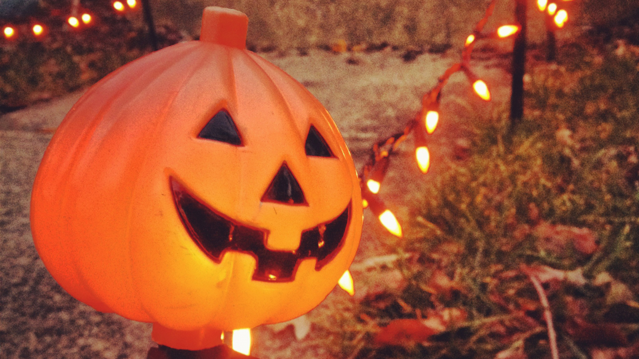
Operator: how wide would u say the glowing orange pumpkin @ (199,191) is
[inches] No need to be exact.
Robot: roughly 5 inches
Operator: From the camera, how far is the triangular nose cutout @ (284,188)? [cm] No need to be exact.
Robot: Somewhere near 25 centimeters.
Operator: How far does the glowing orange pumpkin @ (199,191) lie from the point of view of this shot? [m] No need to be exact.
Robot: The glowing orange pumpkin @ (199,191) sits about 0.23 meters away.
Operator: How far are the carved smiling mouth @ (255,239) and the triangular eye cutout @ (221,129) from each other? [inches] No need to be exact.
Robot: Looks like 2 inches.
